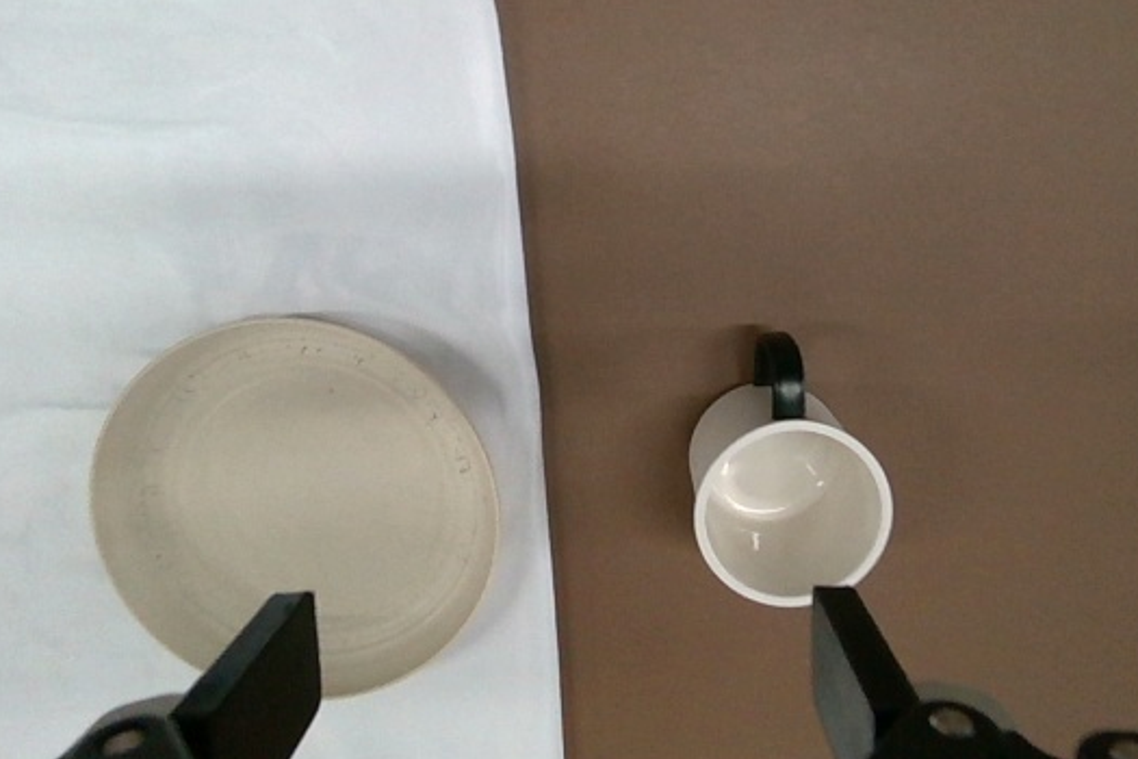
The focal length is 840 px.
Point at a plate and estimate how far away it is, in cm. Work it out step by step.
Position in the image: (280, 456)
Edges: (93, 461), (495, 541)
Size in the image = √((495 − 93)² + (541 − 461)²) = 410 px
True size ≈ 22.6 cm
Depth = focal length × true size ÷ size in the image = 840 × 22.6 ÷ 410 = 46.3 cm
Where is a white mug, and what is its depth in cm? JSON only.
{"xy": [792, 510], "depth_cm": 48.8}
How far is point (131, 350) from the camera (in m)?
0.465
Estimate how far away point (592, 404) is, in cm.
47.9
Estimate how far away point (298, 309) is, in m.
0.461
